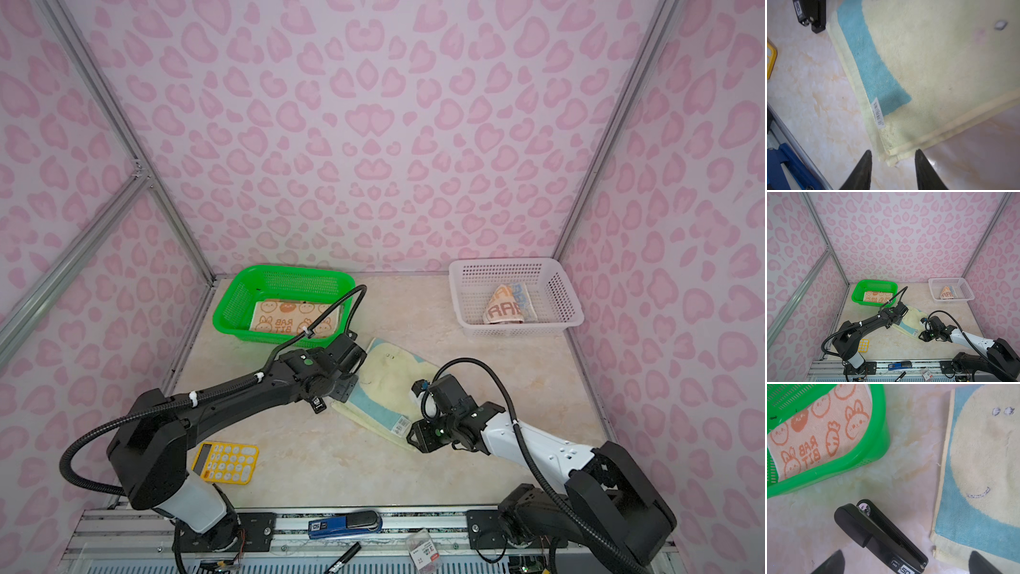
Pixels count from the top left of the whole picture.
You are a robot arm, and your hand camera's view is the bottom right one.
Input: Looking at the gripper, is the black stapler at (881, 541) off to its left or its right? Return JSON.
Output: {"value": "left"}
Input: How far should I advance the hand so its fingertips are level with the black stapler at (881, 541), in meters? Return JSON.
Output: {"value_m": 0.063}
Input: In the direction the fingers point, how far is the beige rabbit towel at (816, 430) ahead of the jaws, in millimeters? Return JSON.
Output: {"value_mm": 201}
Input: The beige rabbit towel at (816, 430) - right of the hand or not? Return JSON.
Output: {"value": false}
